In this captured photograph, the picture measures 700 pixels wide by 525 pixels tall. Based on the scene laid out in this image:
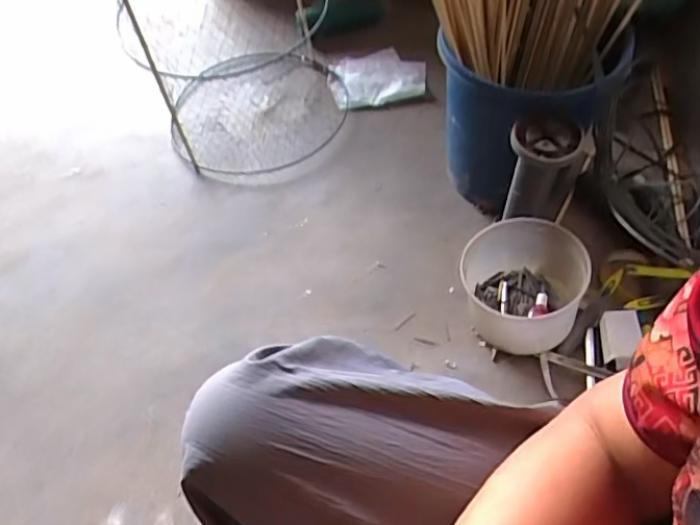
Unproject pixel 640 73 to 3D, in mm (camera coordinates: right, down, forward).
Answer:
(487, -318, 1010)

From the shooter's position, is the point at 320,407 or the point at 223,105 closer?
the point at 320,407

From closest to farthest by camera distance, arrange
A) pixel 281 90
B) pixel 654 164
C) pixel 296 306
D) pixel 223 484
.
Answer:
pixel 223 484 < pixel 296 306 < pixel 654 164 < pixel 281 90

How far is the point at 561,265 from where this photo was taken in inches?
33.27

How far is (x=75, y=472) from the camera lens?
2.582 ft

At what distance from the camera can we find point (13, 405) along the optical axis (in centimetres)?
84.5

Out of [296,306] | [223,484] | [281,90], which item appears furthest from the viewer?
[281,90]

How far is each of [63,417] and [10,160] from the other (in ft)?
1.68

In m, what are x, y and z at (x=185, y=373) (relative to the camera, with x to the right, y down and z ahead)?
(-0.231, 0.156, 0.845)

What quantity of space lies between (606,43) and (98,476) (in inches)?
36.36

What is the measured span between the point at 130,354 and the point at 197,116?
433 mm

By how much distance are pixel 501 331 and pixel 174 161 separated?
0.65 metres

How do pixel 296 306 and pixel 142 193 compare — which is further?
pixel 142 193

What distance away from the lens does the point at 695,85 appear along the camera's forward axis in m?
1.05

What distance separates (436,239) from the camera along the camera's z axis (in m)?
0.94

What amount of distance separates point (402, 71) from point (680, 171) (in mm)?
533

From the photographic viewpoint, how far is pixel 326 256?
953 millimetres

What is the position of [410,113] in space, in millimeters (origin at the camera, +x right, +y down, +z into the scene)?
(119, -292, 1175)

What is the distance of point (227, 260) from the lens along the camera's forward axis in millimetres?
944

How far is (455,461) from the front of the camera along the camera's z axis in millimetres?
387

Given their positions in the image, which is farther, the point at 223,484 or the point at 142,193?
the point at 142,193

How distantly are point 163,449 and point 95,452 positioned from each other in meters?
0.09

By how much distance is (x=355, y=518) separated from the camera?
0.37m
